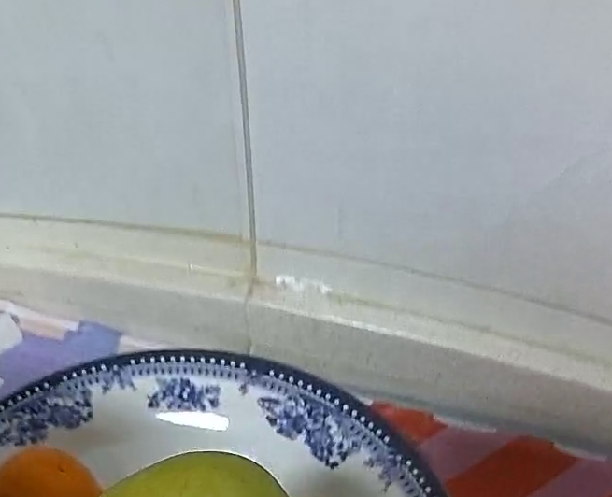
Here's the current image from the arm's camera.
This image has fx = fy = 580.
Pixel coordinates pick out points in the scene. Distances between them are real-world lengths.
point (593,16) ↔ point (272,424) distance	0.19 meters.
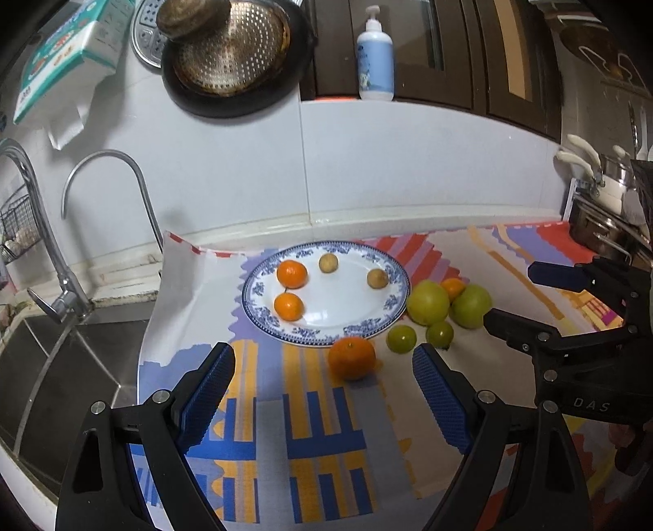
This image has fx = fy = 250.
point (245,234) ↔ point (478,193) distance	0.45 meters.
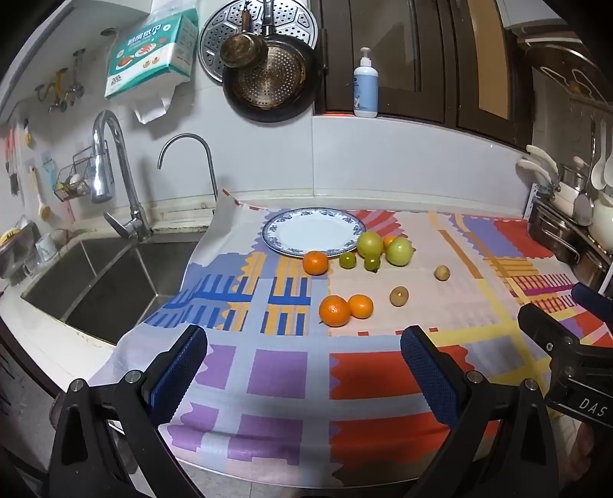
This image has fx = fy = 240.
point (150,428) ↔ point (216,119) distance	0.61 meters.
